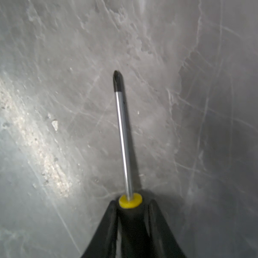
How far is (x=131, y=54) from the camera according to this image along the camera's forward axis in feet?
0.299

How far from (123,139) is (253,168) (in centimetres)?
9.9

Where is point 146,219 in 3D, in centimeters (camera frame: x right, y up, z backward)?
(1.1, -5.5, -9.6)

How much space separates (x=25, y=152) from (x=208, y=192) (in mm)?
124

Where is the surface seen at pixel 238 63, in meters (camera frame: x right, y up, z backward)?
(0.076, 0.043, -0.100)

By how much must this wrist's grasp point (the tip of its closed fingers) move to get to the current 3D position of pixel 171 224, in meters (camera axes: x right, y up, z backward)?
(0.031, -0.015, -0.007)

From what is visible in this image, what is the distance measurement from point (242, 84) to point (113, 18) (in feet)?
0.319

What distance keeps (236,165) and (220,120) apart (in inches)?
1.31

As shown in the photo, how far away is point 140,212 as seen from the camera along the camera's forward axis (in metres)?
0.089

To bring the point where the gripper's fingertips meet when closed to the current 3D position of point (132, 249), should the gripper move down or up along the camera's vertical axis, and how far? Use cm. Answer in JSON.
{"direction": "down", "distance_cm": 1.9}

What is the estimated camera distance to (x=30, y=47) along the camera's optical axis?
8.4 centimetres

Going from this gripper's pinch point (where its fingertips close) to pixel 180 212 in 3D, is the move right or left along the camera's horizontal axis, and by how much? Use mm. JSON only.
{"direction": "right", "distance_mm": 37}

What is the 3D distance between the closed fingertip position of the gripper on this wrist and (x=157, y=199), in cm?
2.1

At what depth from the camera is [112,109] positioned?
92 millimetres

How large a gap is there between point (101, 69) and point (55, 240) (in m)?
0.106

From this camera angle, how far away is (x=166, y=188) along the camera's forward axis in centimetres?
10.0

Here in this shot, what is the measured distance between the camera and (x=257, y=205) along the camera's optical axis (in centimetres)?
11.0

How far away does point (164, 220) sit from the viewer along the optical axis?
75 millimetres

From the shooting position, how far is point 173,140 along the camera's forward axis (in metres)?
0.099

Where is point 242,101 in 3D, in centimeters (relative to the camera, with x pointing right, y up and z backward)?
(8.0, 1.8, -10.2)

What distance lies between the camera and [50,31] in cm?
8.5

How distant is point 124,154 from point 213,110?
6.8cm
